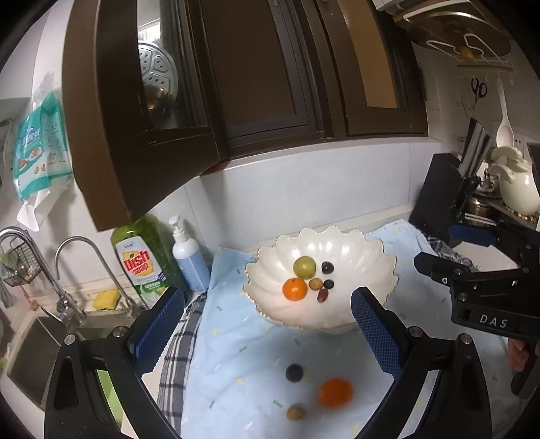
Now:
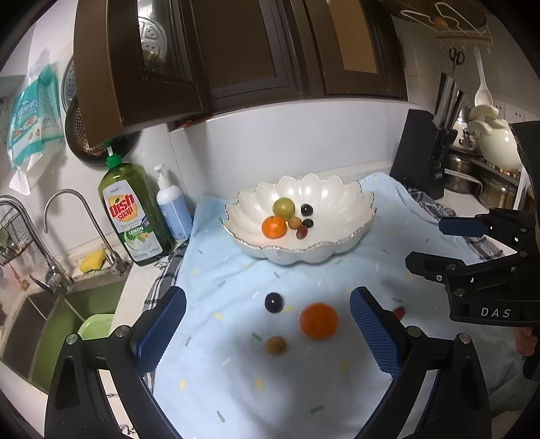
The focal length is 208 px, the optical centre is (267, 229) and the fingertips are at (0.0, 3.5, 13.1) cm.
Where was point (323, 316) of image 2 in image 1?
[339, 391]
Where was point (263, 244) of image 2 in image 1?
[283, 308]
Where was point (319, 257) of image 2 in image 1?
[338, 326]
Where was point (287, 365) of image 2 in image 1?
[304, 429]
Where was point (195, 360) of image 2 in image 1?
[219, 421]
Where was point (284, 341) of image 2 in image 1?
[303, 410]
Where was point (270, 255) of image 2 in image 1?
[291, 322]
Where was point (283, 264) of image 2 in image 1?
[303, 331]
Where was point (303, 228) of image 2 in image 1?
[324, 290]
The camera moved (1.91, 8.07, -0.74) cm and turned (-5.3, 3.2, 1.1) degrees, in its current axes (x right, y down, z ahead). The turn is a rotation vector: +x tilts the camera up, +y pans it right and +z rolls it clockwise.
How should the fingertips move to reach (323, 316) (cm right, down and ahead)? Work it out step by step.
Match in image 1: (339, 391)
Lens distortion: too large to triangulate
Estimated depth ≈ 20.9 cm
Right of the camera ≈ 6.1 cm
Down from the camera ≈ 9.6 cm
From the fingertips = (right, down, depth) - fingertips = (6.1, 9.6, 20.9) - (0.0, 3.5, 13.1) = (6.1, 6.1, 7.8) cm
If I closed now, would that point be between the fingertips? no
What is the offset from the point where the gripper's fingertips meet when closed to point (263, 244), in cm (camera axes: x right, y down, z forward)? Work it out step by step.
Match in image 1: (283, 308)
Lens distortion: too large to triangulate
Estimated depth ≈ 38.0 cm
Right of the camera = (x - centre x) · depth / focal length = (263 - 267) · 38.0 / 208 = -0.7 cm
Down from the camera = (y - centre y) · depth / focal length = (244 - 229) · 38.0 / 208 = 2.7 cm
From the fingertips = (right, down, depth) - fingertips = (-0.7, 2.7, 38.0) - (0.0, 3.5, 13.1) = (-0.7, -0.8, 24.9) cm
If I closed now, would that point be between the fingertips? no
